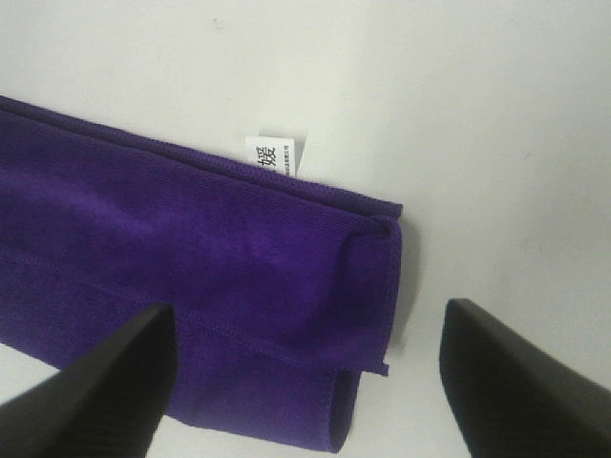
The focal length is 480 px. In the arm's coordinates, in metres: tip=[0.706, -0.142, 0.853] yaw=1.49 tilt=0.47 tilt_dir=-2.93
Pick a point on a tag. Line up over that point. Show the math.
Tag: at (275, 156)
Going straight down, the gripper lands at: (331, 299)
Error right in the image ≈ -0.029 m
Error up in the image ≈ 0.068 m
Image right, in the arm's axes = (cos(yaw), sin(yaw)) = (cos(1.49), sin(1.49)) = (0.081, 0.997)
Image up, in the arm's axes = (-sin(yaw), cos(yaw)) = (-0.997, 0.081)
Move = error right × image right + error up × image up = -0.029 × (0.081, 0.997) + 0.068 × (-0.997, 0.081) = (-0.070, -0.023) m
New position = tip + move = (0.706, -0.142) + (-0.070, -0.023) = (0.636, -0.165) m
Length of the move = √((-0.070)² + (-0.023)²) = 0.074 m
Lined up before the move (within 0.02 m)? 0.074 ≥ 0.02, so no
